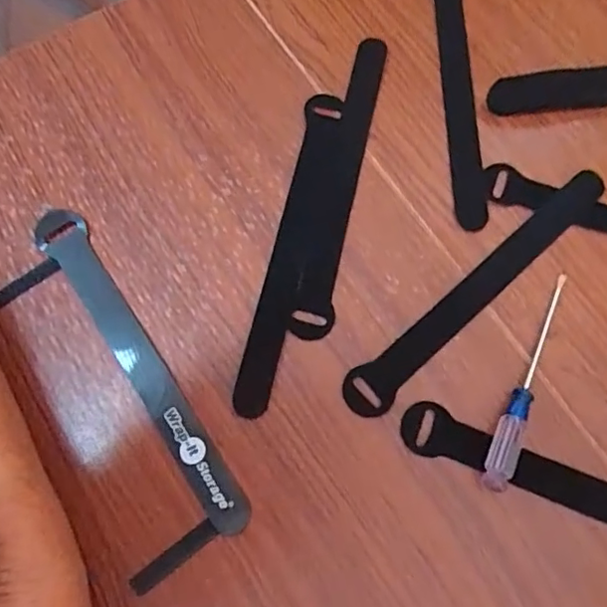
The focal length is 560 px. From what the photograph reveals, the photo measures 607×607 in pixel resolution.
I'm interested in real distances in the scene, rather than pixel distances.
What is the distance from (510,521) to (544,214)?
171mm

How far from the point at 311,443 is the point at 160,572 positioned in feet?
0.31

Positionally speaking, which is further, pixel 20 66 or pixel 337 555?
pixel 20 66

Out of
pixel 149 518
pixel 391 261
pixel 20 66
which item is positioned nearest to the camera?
pixel 149 518

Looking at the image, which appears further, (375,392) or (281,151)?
(281,151)

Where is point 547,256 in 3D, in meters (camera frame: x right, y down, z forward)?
(0.141, -0.028, 0.323)

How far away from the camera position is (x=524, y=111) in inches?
13.69

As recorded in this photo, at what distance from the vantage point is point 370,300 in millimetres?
318

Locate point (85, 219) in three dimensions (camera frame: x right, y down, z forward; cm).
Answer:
(-12.7, -4.9, 32.7)

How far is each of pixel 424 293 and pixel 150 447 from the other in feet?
0.55

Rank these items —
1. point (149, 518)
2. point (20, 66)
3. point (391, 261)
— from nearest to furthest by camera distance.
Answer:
point (149, 518), point (391, 261), point (20, 66)

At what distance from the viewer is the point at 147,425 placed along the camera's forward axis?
29.9 centimetres

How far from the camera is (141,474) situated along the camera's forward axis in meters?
0.29

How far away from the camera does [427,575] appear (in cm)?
28.6

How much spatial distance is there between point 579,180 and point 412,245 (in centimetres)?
11.1

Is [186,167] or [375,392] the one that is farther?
[186,167]

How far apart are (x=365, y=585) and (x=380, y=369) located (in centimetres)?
10.5

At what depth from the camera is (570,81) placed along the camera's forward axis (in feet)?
1.12

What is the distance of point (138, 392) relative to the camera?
0.998 feet

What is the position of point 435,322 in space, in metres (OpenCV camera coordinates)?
(0.073, 0.010, 0.314)

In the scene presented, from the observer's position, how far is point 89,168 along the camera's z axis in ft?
1.10

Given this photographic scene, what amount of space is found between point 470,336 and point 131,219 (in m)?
0.20

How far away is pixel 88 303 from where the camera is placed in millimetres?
318
